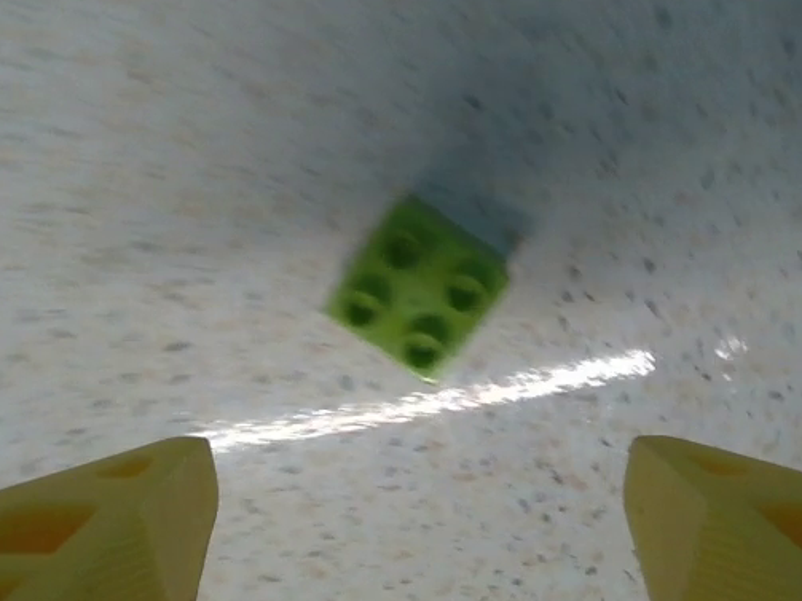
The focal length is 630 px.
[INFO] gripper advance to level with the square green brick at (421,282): 5.2 cm
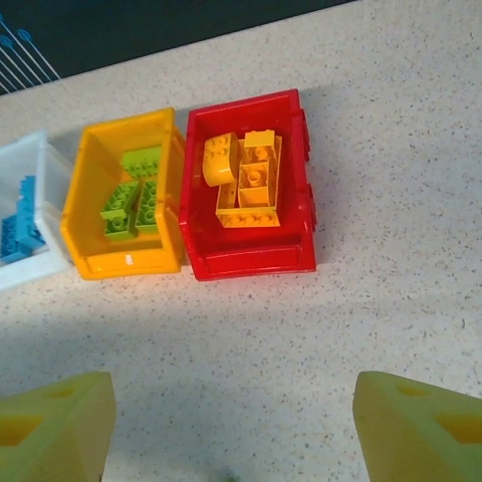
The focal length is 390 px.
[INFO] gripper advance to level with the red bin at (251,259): 26.1 cm
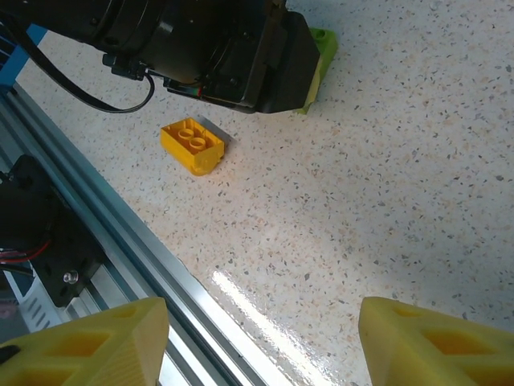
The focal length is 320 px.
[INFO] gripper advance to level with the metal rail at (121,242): 18.4 cm
